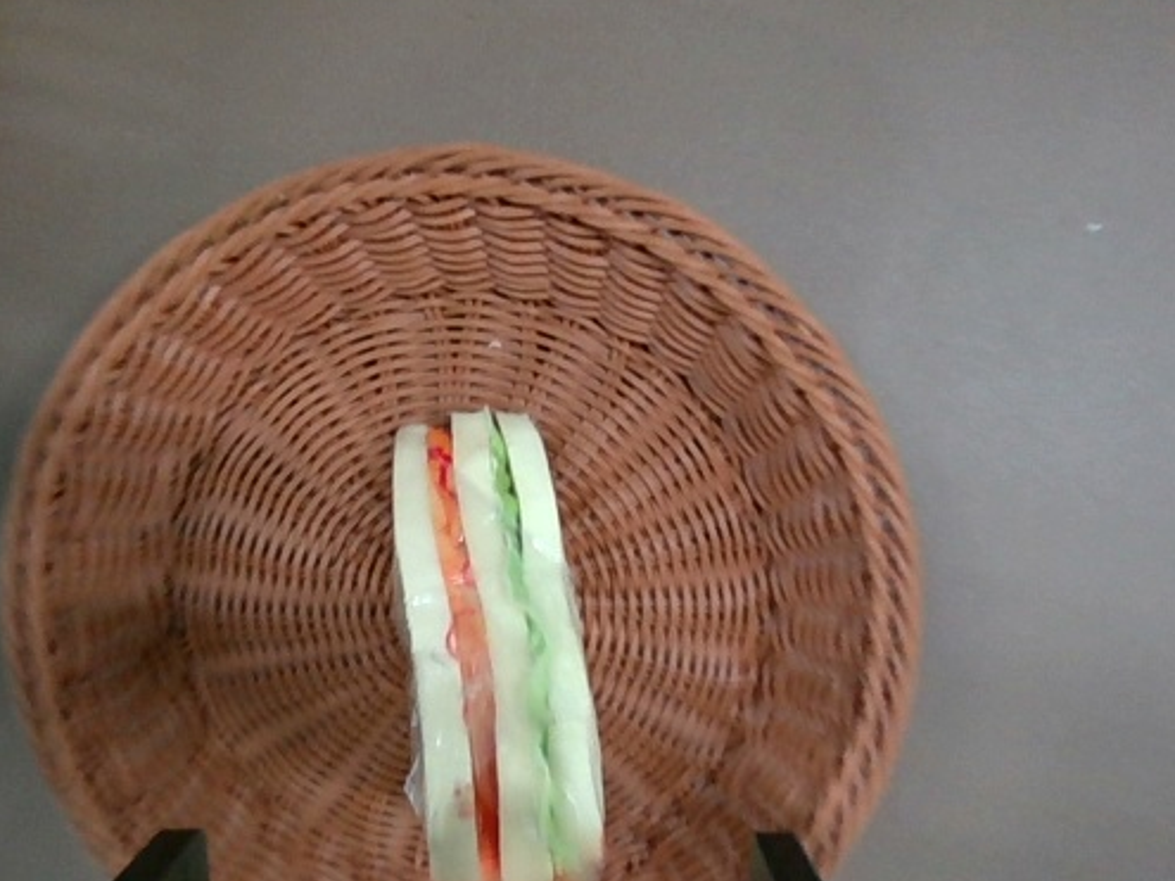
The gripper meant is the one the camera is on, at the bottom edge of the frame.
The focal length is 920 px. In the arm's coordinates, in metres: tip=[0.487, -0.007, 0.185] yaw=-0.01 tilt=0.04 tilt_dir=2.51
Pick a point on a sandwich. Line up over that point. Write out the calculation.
Sandwich: pixel (497, 658)
Going straight down, the gripper lands at: (516, 706)
Error right in the picture: about -0.006 m
Error up in the picture: about 0.011 m
Picture right, in the arm's axes = (cos(yaw), sin(yaw)) = (cos(-0.01), sin(-0.01)) = (1.000, -0.010)
Picture up, in the arm's axes = (-sin(yaw), cos(yaw)) = (0.010, 1.000)
Move = error right * picture right + error up * picture up = -0.006 * (1.000, -0.010) + 0.011 * (0.010, 1.000) = (-0.006, 0.011) m
Goal = tip + move = (0.487, -0.007) + (-0.006, 0.011) = (0.481, 0.004) m
Distance to move = sqrt((-0.006)^2 + 0.011^2) = 0.013 m
Lined up already (within 0.02 m)? 0.013 < 0.02, so yes
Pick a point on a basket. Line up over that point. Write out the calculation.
Basket: pixel (739, 445)
Going straight down, the gripper lands at: (516, 706)
Error right in the picture: about 0.072 m
Error up in the picture: about 0.066 m
Picture right, in the arm's axes = (cos(yaw), sin(yaw)) = (cos(-0.01), sin(-0.01)) = (1.000, -0.010)
Picture up, in the arm's axes = (-sin(yaw), cos(yaw)) = (0.010, 1.000)
Move = error right * picture right + error up * picture up = 0.072 * (1.000, -0.010) + 0.066 * (0.010, 1.000) = (0.073, 0.065) m
Goal = tip + move = (0.487, -0.007) + (0.073, 0.065) = (0.560, 0.058) m
Distance to move = sqrt(0.073^2 + 0.065^2) = 0.098 m
Lined up already (within 0.02 m)? 0.098 >= 0.02, so no
